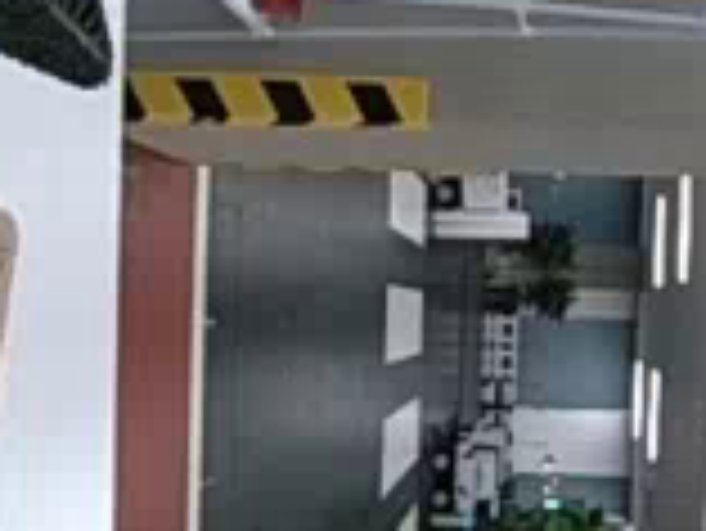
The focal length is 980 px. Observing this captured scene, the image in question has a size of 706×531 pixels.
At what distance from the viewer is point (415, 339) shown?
824.2cm

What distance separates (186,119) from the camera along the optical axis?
7.376 feet

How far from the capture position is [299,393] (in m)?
4.50

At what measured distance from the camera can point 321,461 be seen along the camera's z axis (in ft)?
16.33

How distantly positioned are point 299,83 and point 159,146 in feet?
2.07

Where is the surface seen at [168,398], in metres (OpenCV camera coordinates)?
(-0.529, 0.396, 2.963)

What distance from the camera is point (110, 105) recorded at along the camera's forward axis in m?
0.59

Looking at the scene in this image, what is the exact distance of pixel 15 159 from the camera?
19.57 inches

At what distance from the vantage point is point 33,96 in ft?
1.68

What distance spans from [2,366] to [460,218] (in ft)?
28.58

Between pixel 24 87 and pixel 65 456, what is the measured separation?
194 mm

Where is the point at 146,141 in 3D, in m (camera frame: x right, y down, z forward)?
(-0.511, -0.310, 2.604)

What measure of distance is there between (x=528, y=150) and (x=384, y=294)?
4.21 m

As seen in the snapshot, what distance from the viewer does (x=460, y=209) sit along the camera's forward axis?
30.135 ft

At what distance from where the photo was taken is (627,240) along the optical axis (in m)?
9.57

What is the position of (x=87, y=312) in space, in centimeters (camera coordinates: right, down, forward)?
(-14.4, 2.7, 56.6)

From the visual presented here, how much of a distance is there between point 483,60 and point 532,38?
11.4 cm
